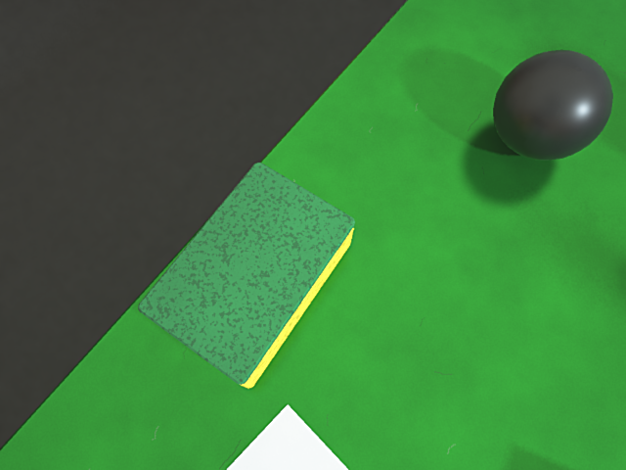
Find the depth of the ball located at (553,105). Answer in inches. Format: JSON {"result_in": 10.1}
Please compare the spot at pixel (500,211) and the sponge located at (249,273) and say which is nearer to the camera. Format: JSON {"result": "sponge located at (249,273)"}
How much extra distance from the camera does the spot at pixel (536,7) have compared with the spot at pixel (248,363)? Answer in inches. Format: JSON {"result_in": 5.4}
The spot at pixel (258,165) or the spot at pixel (522,21), which one's closer? Format: JSON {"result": "spot at pixel (258,165)"}
Estimate depth: the spot at pixel (225,235). Answer in inches. Format: JSON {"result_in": 9.9}
Please tell me the depth of the spot at pixel (549,48) as seen from the camera. Answer in inches. Format: JSON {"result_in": 13.7}
What's the 3D distance the sponge located at (249,273) to the spot at pixel (258,165)? Answer in inches. Format: JSON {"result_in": 2.6}
